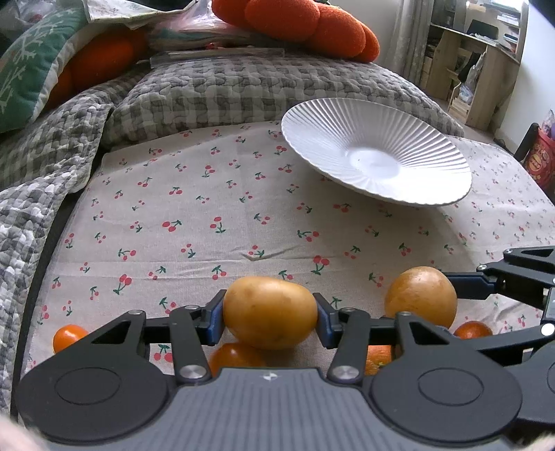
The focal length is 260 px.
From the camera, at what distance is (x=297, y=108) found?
273 mm

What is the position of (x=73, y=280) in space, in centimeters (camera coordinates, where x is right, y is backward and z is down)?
(-16.9, -17.3, 3.7)

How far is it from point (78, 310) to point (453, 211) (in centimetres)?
37.6

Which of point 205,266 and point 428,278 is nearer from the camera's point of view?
point 428,278

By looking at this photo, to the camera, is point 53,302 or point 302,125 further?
point 302,125

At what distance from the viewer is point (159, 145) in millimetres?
290

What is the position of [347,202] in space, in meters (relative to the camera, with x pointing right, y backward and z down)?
(0.073, -0.233, -0.033)

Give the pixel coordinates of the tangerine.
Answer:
(69,336)

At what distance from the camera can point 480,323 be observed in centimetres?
12.3

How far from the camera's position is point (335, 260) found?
19.3 centimetres

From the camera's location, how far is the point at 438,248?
199 millimetres

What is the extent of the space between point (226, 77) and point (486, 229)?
383 mm

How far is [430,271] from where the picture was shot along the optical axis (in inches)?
5.42

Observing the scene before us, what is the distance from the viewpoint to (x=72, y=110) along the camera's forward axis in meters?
0.243

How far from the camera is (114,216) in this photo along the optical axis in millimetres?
221

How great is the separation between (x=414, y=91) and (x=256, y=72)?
276mm

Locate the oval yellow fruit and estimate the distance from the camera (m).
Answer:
(270, 316), 0.114 m

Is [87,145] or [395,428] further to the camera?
[87,145]

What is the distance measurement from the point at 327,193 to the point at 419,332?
7.03 inches
